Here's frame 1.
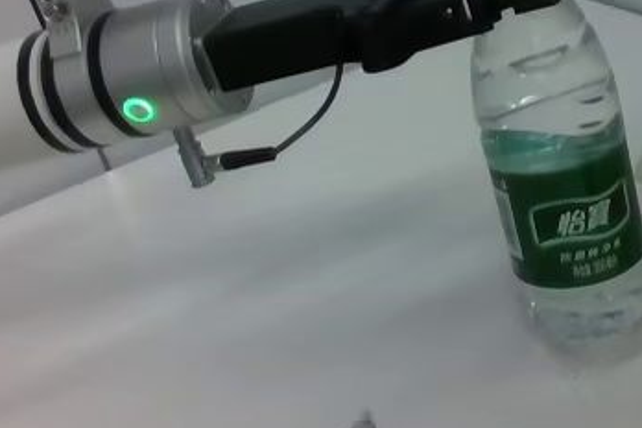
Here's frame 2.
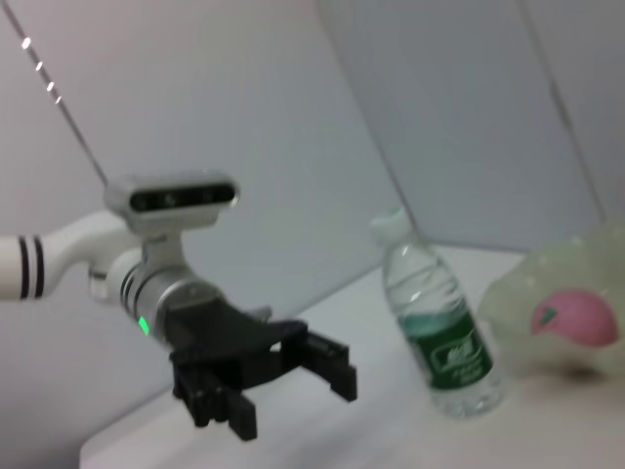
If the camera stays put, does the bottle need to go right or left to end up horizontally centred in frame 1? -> left
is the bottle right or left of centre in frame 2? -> right
